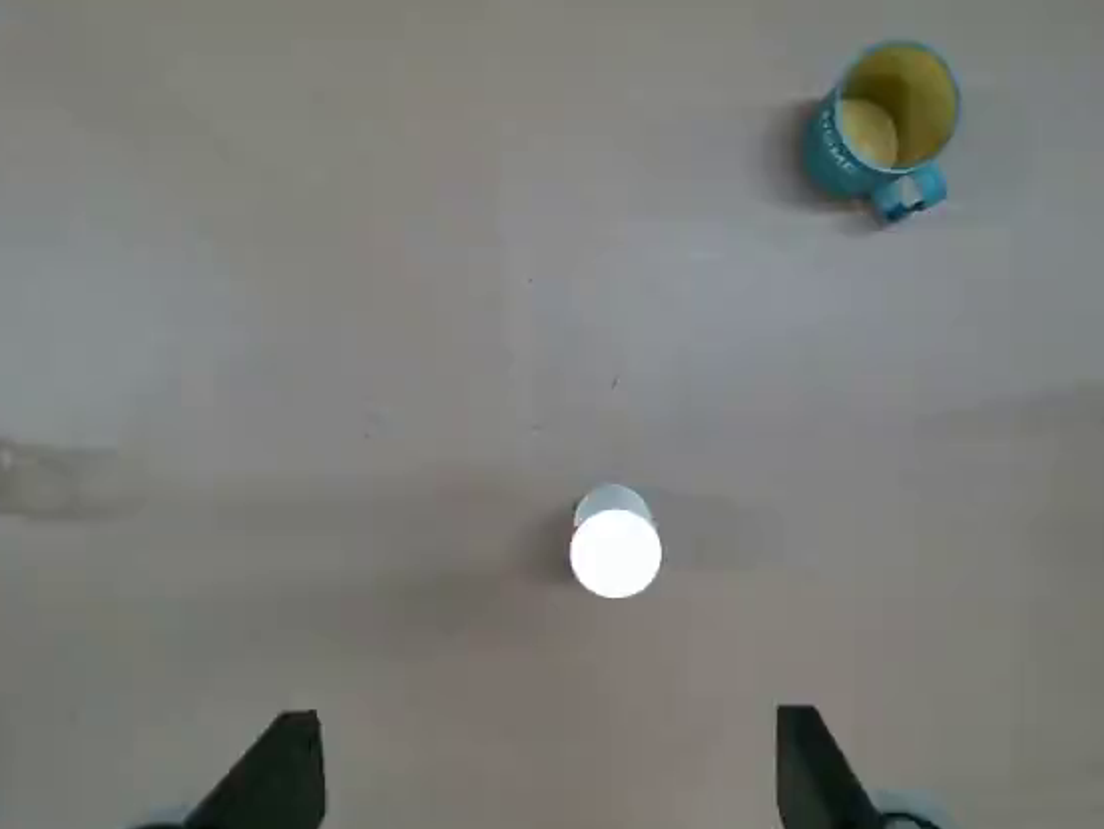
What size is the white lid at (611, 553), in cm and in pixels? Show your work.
True span: about 5.4 cm
Edge pixels: (570, 553), (660, 553)
Span in pixels = 660 - 570 = 90 px
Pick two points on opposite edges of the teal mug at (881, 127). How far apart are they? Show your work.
True span: about 9.2 cm
Edge pixels: (812, 115), (950, 140)
Span in pixels = sqrt((950 - 812)^2 + (140 - 115)^2) = 140 px
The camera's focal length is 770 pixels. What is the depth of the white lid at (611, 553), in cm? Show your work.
Depth = focal length * true span / span in pixels = 770 * 5.4 / 90 = 46.2 cm
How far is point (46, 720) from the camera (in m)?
0.623
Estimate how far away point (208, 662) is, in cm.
61.9
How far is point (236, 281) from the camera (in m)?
0.594
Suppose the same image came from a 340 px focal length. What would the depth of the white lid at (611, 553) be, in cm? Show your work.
Depth = focal length * true span / span in pixels = 340 * 5.4 / 90 = 20.4 cm
